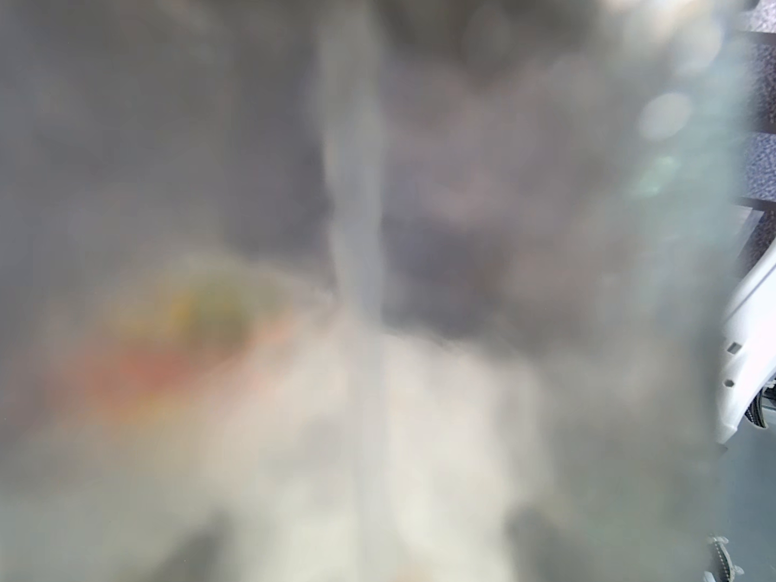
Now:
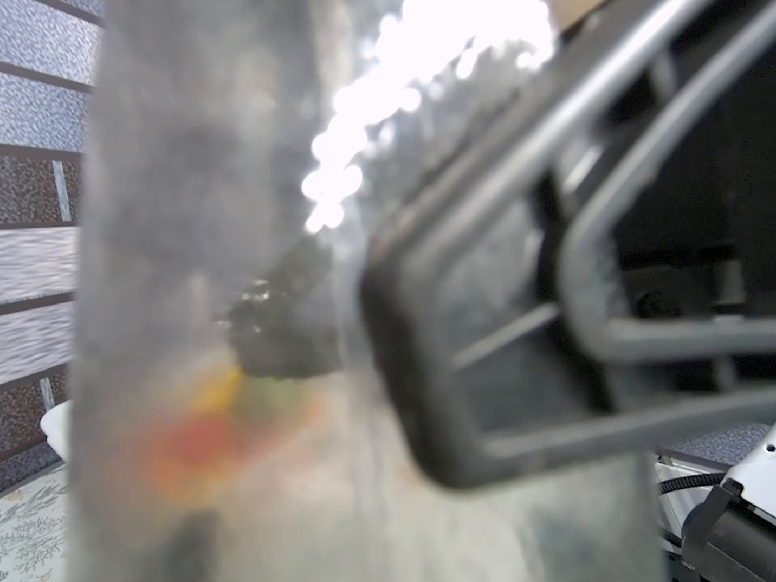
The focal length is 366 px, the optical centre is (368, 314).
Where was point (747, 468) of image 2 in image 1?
moved
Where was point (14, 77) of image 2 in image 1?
out of view
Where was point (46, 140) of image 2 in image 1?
out of view
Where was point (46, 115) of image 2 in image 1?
out of view
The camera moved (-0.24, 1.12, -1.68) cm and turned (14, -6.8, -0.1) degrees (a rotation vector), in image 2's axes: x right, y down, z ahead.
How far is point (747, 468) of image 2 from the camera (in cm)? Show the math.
Same point in image 1: it moved, so can't triangulate
Depth ≈ 28.1 cm
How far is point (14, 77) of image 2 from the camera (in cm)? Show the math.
Same point in image 1: out of view, so can't triangulate
Depth ≈ 43.5 cm
